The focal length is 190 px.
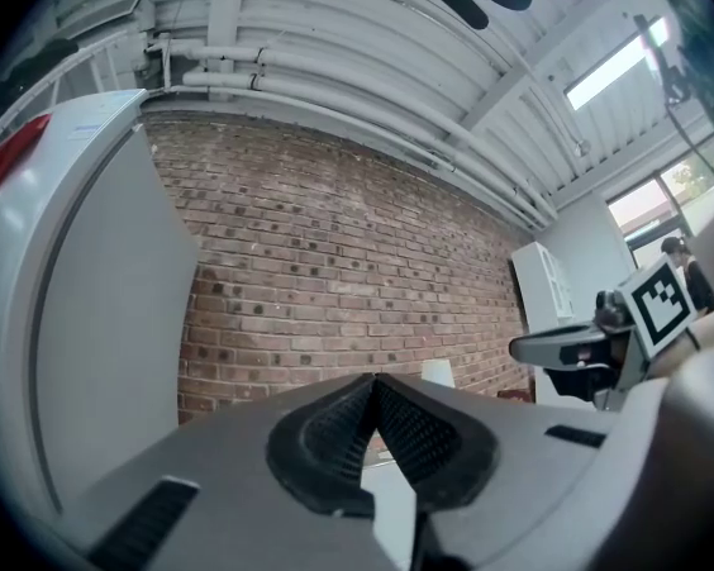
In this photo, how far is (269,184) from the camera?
837 millimetres

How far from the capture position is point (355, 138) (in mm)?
1184

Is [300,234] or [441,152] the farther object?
[441,152]

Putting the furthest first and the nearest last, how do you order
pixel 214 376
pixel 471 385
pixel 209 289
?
1. pixel 471 385
2. pixel 209 289
3. pixel 214 376

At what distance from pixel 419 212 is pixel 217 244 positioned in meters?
1.151

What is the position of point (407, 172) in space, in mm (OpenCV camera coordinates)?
(370, -857, 1275)

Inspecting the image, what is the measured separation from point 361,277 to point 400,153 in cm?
117.5

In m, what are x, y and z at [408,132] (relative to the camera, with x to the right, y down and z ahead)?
(0.330, -1.032, 1.031)

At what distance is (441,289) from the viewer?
40.48 inches

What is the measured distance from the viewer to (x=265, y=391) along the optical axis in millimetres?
597

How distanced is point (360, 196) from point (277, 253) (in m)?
0.570

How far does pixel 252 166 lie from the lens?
2.728 feet

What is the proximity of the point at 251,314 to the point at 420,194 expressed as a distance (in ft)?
4.227

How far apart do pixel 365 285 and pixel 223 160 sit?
992mm

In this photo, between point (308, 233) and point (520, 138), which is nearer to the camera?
point (308, 233)

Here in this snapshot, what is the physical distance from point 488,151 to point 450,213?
0.593m

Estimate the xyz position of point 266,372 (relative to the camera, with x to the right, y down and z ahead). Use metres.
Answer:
(-0.322, 0.310, 0.620)

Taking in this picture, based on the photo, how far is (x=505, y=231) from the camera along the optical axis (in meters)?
1.663

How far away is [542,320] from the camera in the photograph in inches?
42.80

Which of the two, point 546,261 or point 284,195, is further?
point 546,261

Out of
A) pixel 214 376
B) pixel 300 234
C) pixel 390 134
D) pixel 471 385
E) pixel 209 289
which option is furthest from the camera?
pixel 390 134

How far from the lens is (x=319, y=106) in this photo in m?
0.881

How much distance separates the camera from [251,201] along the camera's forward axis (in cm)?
78.0
